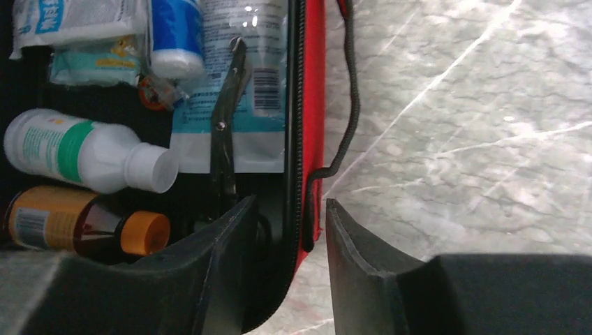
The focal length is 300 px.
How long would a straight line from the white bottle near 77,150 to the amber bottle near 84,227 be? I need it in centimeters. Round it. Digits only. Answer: 4
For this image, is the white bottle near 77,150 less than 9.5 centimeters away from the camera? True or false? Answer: false
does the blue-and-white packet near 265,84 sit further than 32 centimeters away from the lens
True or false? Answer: false
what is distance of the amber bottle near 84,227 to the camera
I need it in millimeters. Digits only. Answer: 175
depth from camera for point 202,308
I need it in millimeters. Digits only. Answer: 68
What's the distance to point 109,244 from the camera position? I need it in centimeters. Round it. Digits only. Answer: 18
